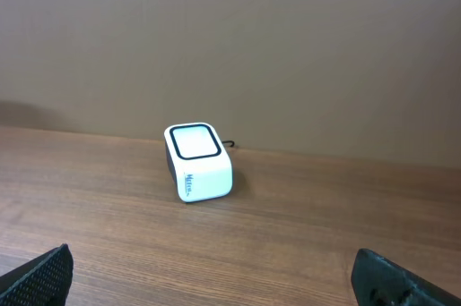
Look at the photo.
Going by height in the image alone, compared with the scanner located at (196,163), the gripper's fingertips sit lower.
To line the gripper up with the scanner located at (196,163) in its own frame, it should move 0.026 meters to the left and 0.122 meters down.
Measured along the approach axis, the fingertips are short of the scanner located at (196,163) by 0.325 meters.
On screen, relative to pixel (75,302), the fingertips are higher.
